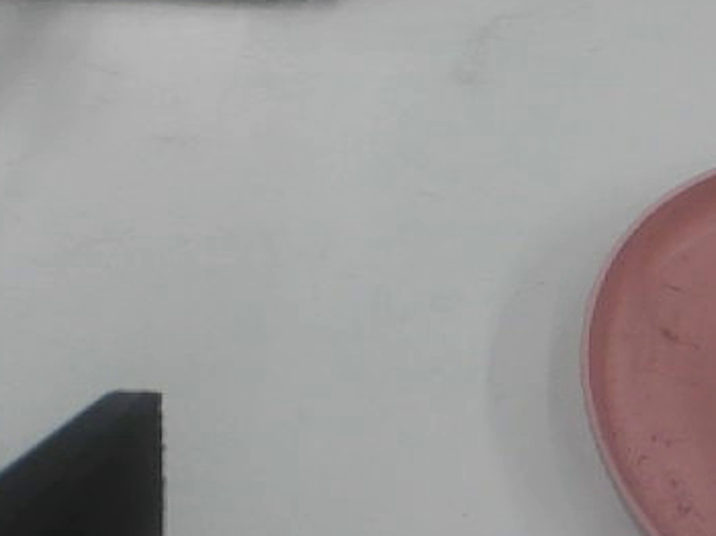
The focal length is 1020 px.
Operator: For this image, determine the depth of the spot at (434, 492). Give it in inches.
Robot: Roughly 14.7 inches.
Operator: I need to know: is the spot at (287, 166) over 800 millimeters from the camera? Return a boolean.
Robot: False
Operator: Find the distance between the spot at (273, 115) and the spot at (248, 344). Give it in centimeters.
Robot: About 12.6 centimeters apart.
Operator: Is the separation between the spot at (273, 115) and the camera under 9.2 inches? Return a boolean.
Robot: False
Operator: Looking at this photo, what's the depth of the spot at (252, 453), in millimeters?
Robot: That's 391 millimeters.
